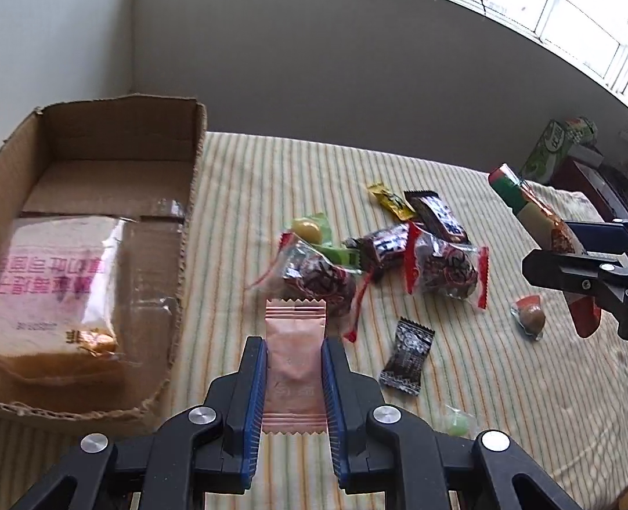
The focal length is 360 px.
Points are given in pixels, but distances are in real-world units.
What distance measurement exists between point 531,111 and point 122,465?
1090mm

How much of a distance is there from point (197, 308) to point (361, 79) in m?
0.69

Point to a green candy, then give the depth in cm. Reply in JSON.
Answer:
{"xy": [458, 423], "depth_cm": 19.0}

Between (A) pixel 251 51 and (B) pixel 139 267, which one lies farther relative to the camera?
(A) pixel 251 51

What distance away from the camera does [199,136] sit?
0.864ft

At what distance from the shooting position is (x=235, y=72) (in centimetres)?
68.1

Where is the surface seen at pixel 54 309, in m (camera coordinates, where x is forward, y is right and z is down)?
(0.142, -0.129, 0.028)

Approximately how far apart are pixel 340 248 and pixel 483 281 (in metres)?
0.13

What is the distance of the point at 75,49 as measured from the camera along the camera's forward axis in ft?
1.19

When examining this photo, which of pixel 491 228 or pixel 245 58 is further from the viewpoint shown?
pixel 245 58

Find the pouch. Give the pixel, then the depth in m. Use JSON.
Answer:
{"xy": [530, 212], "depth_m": 0.149}

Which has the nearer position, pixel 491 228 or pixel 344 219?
pixel 344 219

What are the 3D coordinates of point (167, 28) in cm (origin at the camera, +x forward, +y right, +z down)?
(57.4, -29.1, -46.4)

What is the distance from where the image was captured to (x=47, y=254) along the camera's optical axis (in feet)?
0.54

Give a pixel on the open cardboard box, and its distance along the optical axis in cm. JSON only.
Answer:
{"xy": [115, 136], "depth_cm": 27.6}

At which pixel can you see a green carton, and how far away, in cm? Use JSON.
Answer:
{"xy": [559, 145], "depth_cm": 80.8}

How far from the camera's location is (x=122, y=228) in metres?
0.21

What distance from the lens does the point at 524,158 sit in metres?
0.94

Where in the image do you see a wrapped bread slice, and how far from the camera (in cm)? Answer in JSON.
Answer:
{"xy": [54, 287], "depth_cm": 15.1}

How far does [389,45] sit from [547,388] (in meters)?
0.71

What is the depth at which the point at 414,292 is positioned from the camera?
0.886ft

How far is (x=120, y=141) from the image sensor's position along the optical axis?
28.0 centimetres

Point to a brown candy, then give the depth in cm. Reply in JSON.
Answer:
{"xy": [530, 316], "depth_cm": 26.6}
